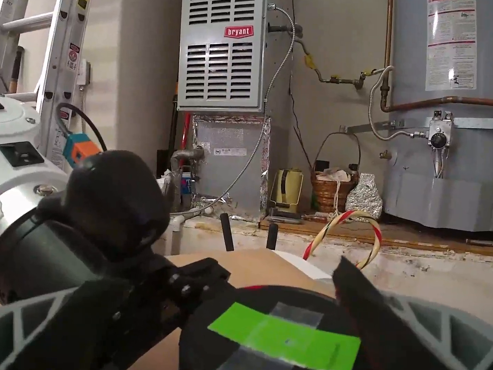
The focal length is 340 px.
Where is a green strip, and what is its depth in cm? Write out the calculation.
Position in the image: (322, 351)
Opposite edges: (216, 319), (355, 359)
Size in the image = sqrt((355 - 216)^2 + (359 - 319)^2) = 145 px
Physical size: about 5.0 cm
Depth = focal length * physical size / size in the image = 340 * 5.0 / 145 = 11.7 cm
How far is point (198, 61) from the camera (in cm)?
133.2
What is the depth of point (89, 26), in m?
1.424
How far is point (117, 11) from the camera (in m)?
1.385
